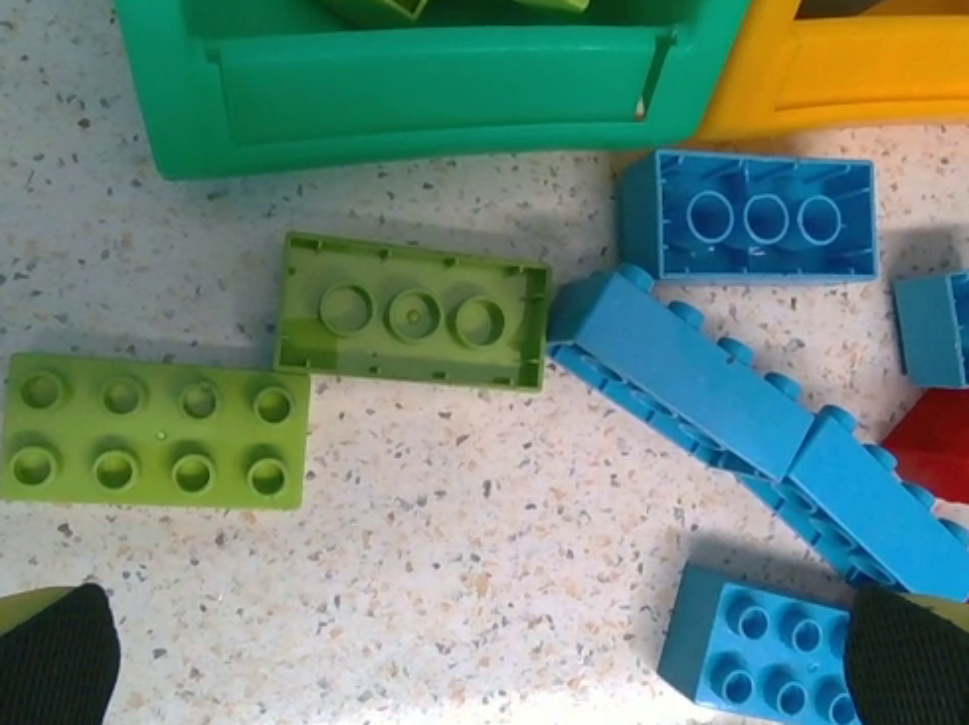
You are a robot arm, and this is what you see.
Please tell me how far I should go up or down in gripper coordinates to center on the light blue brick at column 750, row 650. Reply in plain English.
The up/down move of the end effector in its own frame that lines it up with the light blue brick at column 750, row 650 is 8.4 cm down.
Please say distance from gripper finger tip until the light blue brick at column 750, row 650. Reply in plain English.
Measured at the fingertips, my distance to the light blue brick at column 750, row 650 is 13.1 cm.
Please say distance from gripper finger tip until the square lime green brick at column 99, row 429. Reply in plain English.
Measured at the fingertips, my distance to the square lime green brick at column 99, row 429 is 11.0 cm.
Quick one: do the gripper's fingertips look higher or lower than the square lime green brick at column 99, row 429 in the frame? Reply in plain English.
In the frame, the gripper's fingertips appear lower than the square lime green brick at column 99, row 429.
